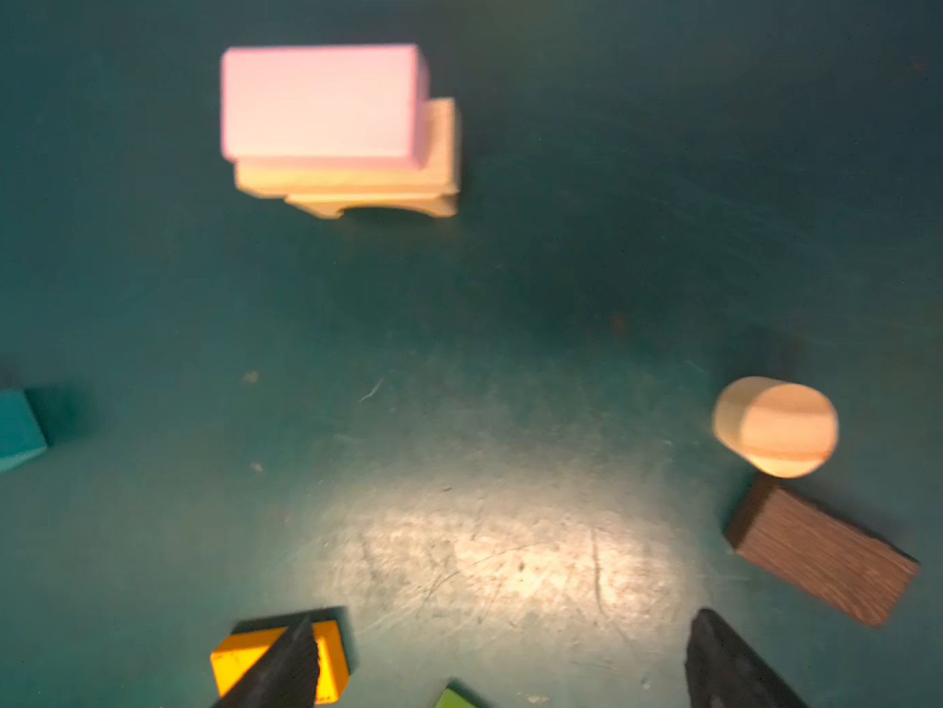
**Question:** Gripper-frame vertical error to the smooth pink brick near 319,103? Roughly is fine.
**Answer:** Up: 94 mm

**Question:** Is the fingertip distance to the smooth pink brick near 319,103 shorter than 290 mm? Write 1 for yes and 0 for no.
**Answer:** 1

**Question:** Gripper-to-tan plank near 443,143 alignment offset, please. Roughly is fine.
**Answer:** Left: 13 mm, up: 84 mm

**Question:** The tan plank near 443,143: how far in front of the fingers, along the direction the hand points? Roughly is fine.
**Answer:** 106 mm

